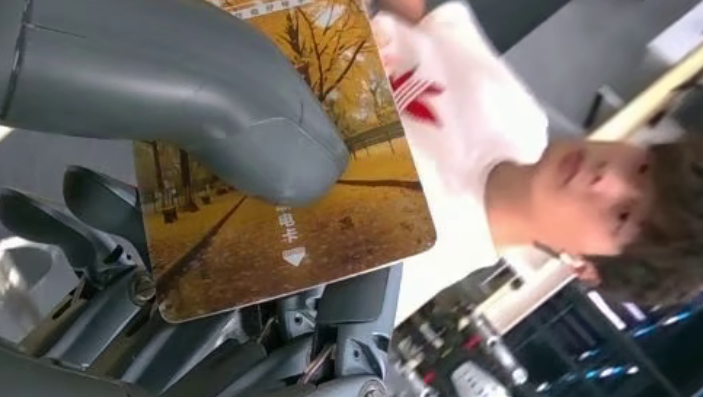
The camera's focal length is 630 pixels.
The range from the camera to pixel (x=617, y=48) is 2.87 metres.
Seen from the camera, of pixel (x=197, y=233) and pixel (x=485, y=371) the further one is pixel (x=485, y=371).
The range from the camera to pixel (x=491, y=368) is 3.86 metres.
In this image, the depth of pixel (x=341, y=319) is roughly 0.13 metres.
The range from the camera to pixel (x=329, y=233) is 0.12 metres.
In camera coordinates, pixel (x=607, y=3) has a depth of 2.96 metres.
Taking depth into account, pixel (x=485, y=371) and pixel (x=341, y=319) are 3.95 metres apart.
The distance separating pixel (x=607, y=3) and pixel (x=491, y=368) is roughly 2.15 metres.
